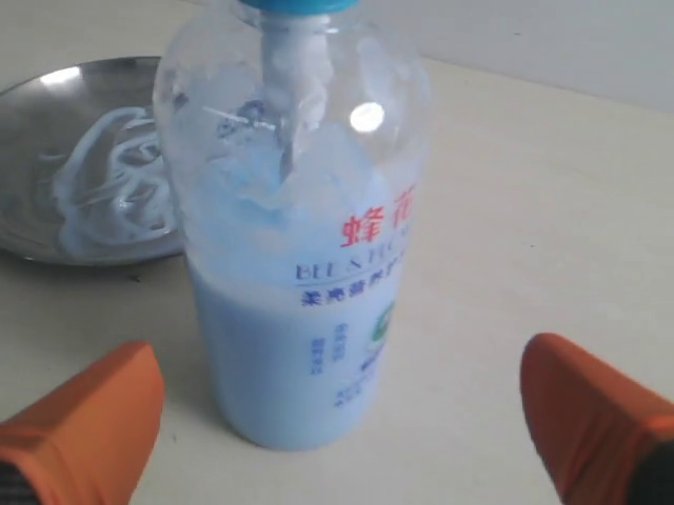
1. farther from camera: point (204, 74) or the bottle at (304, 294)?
The bottle at (304, 294) is the farther one.
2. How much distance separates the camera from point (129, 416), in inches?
It's 3.7 inches away.
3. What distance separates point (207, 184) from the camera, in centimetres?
About 15.0 centimetres from the camera.
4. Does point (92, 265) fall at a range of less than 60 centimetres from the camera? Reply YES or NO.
YES
